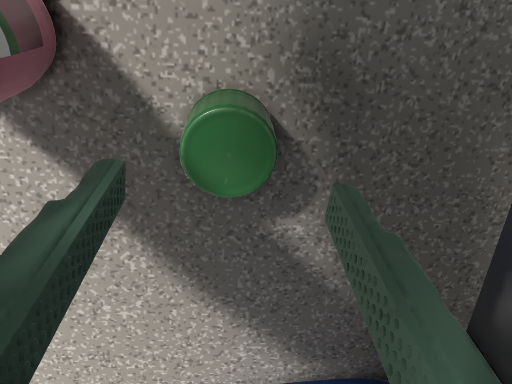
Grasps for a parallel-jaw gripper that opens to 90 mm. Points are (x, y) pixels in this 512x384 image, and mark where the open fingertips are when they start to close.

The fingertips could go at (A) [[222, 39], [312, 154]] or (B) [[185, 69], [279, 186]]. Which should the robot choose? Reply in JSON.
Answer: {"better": "B", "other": "slips"}

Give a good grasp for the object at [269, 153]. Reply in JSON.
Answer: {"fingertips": [[164, 133], [293, 139]]}

